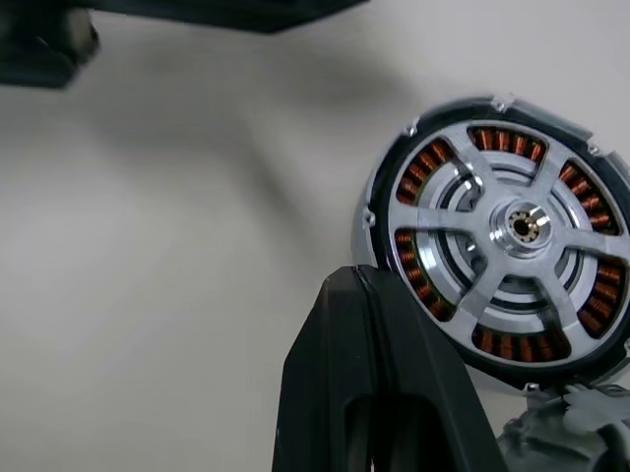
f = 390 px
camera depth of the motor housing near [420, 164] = 12.5 centimeters.
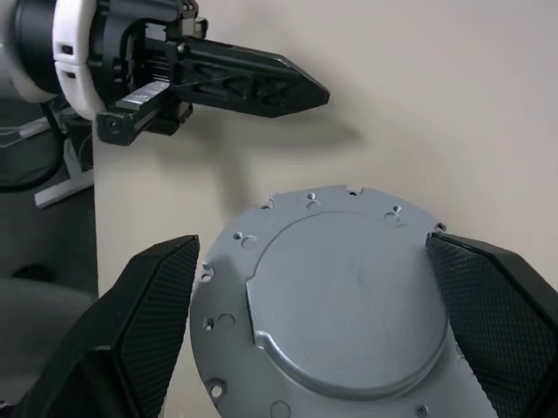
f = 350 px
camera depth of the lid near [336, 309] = 8.7 centimeters.
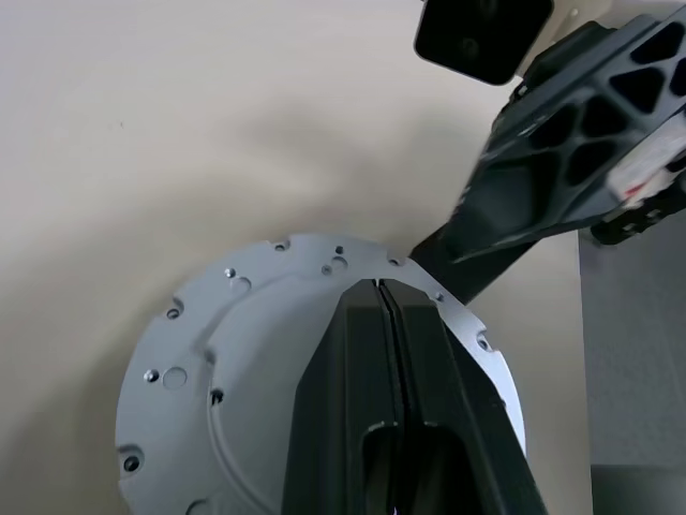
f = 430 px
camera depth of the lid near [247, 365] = 9.0 centimeters.
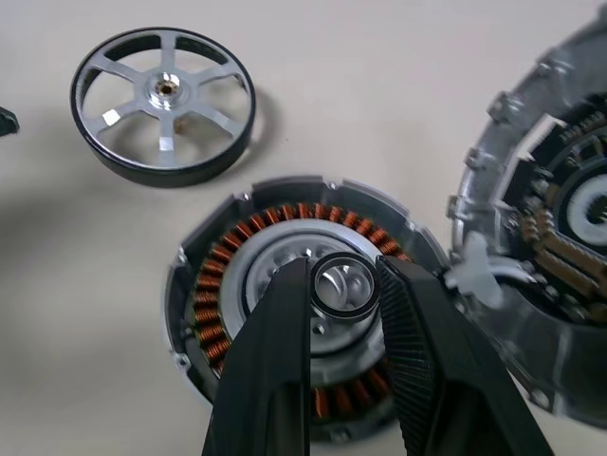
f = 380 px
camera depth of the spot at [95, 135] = 16.0 centimeters.
